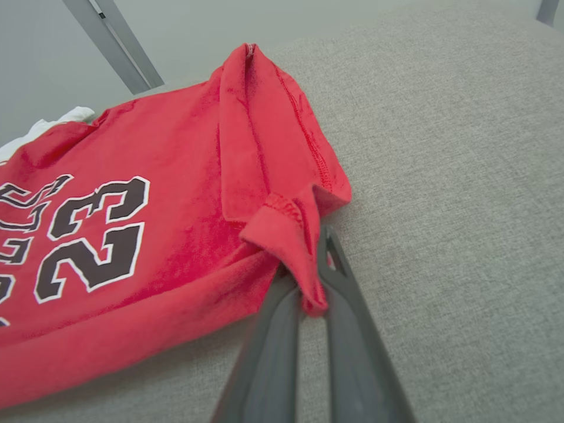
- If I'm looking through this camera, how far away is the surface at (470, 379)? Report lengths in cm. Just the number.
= 11
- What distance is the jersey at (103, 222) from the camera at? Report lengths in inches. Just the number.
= 8
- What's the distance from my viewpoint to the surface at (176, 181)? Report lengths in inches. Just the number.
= 8
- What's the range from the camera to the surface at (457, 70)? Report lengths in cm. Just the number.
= 22
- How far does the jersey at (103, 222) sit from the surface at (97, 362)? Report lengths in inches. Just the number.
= 4
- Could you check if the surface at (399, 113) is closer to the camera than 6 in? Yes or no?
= no
